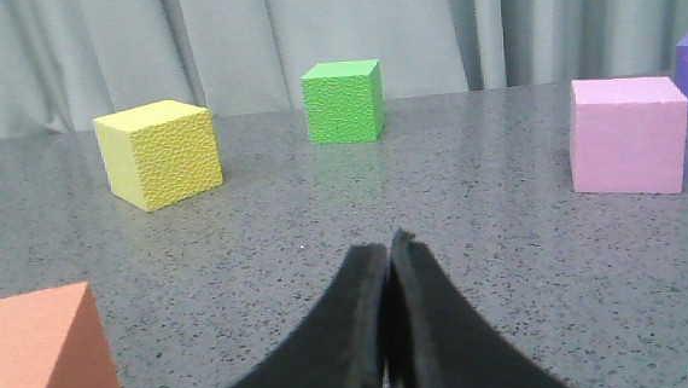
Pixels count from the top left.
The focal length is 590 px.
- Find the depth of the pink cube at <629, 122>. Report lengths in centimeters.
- In this image, the depth of the pink cube at <629, 122> is roughly 35.8 cm.
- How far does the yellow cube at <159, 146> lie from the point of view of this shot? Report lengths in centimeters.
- Relative to the camera, the yellow cube at <159, 146> sits at a depth of 41.1 cm.
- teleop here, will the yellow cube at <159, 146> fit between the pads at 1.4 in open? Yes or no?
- No.
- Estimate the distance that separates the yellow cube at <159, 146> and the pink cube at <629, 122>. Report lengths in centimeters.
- The straight-line distance between the yellow cube at <159, 146> and the pink cube at <629, 122> is 30.8 cm.
